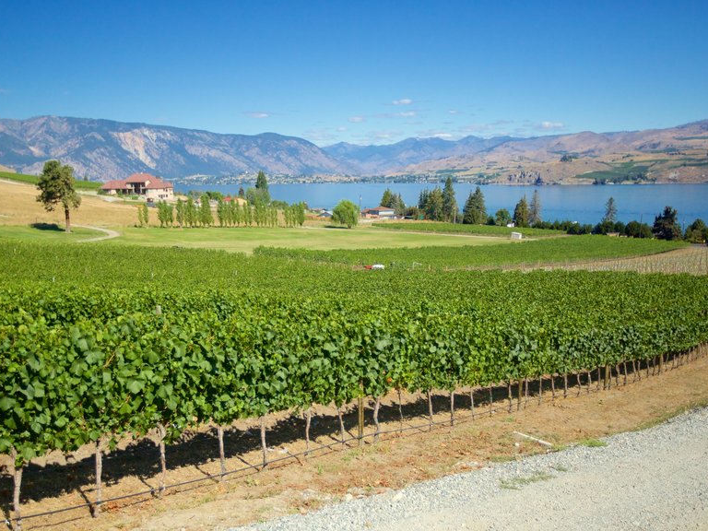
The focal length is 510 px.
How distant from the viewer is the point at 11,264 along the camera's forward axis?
35708 millimetres

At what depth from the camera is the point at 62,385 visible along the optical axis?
10044 mm

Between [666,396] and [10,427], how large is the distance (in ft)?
82.0

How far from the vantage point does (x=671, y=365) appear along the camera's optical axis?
29.8 m

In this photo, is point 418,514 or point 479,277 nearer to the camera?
point 418,514

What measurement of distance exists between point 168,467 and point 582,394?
18.5 m

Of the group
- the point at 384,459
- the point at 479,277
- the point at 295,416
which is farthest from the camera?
the point at 479,277

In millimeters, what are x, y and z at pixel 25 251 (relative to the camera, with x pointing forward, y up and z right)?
(43582, 1253, -29253)

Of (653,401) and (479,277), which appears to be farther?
(479,277)

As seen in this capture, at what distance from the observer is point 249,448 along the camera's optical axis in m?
14.4

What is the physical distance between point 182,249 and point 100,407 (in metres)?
47.6

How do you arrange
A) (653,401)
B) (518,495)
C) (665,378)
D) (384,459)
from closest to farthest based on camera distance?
1. (518,495)
2. (384,459)
3. (653,401)
4. (665,378)

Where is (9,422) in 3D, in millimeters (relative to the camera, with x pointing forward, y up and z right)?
(9251, -2982, -6521)

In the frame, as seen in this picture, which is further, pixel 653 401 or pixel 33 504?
pixel 653 401

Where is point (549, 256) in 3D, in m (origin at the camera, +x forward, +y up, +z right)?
(76.98, 1.25, 28.43)

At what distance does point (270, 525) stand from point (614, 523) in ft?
22.3

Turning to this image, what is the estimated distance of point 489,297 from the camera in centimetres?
3562

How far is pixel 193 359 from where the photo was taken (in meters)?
11.8

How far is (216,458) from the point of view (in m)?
13.5

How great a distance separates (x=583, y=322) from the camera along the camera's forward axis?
24.4m

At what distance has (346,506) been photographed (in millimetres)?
10395

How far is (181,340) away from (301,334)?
3.67 metres

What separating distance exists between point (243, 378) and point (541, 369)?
12963 millimetres
